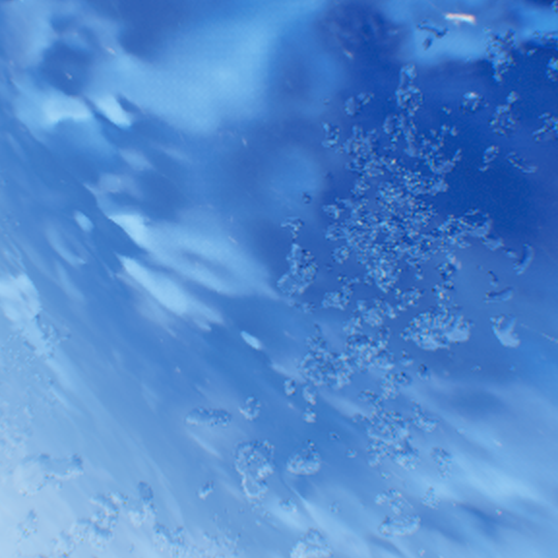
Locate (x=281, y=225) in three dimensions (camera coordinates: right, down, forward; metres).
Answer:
(-0.02, -0.92, 10.42)

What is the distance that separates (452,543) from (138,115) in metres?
10.1

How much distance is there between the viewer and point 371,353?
11.1m

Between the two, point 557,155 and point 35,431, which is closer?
point 557,155

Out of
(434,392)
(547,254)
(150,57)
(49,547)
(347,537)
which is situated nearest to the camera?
(547,254)

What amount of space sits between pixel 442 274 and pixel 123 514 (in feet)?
69.4

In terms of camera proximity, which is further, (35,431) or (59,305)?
(35,431)

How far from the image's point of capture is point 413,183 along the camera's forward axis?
854 cm

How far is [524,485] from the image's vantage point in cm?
1091

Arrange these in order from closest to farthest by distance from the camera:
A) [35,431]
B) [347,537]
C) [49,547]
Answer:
[347,537]
[35,431]
[49,547]

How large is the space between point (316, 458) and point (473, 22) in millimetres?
9958

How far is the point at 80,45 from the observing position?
10509 millimetres

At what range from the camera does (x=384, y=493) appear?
44.0 feet

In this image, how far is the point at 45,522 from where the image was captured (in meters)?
36.8

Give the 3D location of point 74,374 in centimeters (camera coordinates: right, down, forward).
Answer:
(-685, 314, 2010)

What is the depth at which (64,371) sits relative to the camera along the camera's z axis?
67.0 ft

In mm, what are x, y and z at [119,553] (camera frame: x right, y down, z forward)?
(-7788, 12915, 29872)

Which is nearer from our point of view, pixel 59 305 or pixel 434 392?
pixel 434 392

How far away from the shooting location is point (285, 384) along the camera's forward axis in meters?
13.2

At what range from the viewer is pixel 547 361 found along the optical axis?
30.0 feet

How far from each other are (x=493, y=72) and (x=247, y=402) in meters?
9.50

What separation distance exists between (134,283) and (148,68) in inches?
230

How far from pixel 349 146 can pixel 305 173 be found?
3.19 feet
